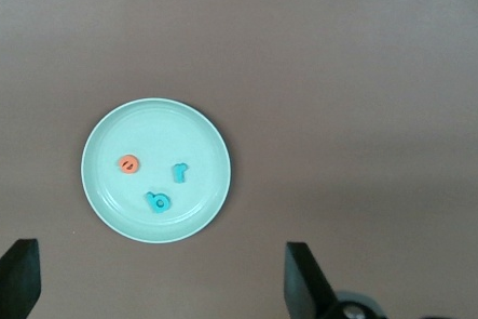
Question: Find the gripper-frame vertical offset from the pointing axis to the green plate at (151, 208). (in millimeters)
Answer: down: 137 mm

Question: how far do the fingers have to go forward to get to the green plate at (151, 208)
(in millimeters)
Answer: 399 mm

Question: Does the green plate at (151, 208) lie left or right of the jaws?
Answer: left

